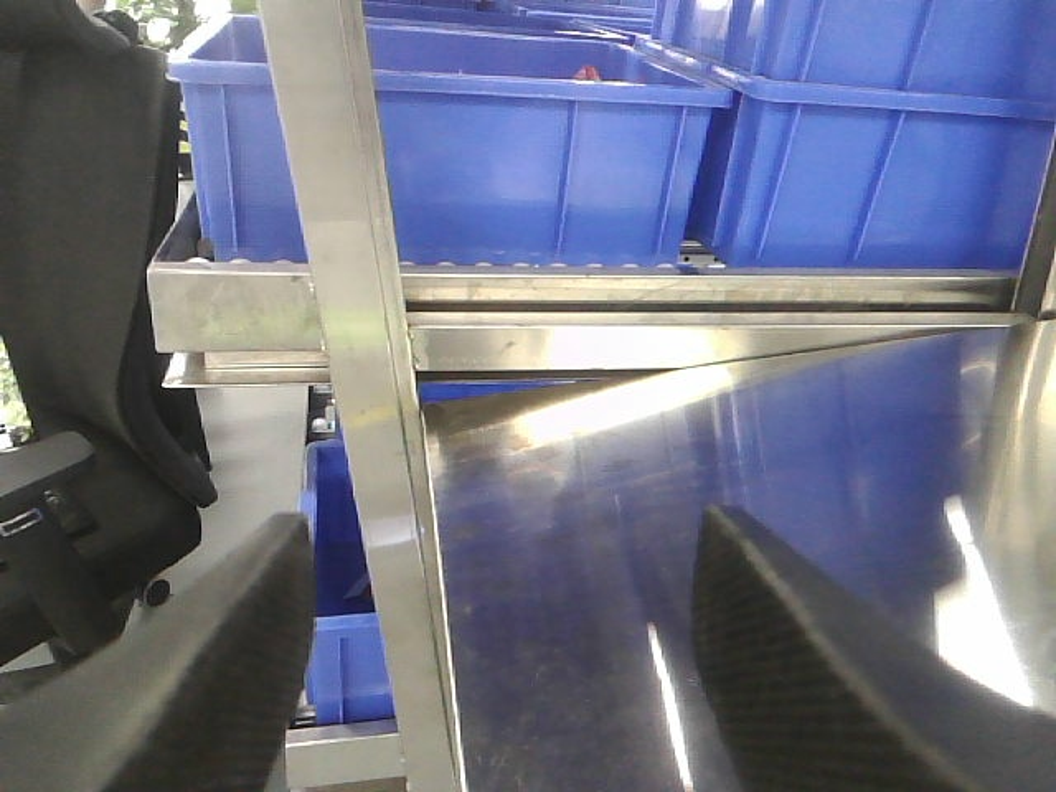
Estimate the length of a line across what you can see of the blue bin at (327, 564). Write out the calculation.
True size ≈ 35.2 cm
Endpoints: (308, 448), (353, 720)
Size in pixels = √((353 − 308)² + (720 − 448)²) = 276 px
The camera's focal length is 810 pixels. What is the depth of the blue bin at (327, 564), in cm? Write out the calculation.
Distance = focal length × true size ÷ size in pixels = 810 × 35.2 ÷ 276 = 103.3 cm
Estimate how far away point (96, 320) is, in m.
0.999
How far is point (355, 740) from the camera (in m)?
1.023
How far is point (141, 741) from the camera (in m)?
0.065
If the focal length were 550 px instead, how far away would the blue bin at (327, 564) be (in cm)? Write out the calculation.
Distance = focal length × true size ÷ size in pixels = 550 × 35.2 ÷ 276 = 70.1 cm
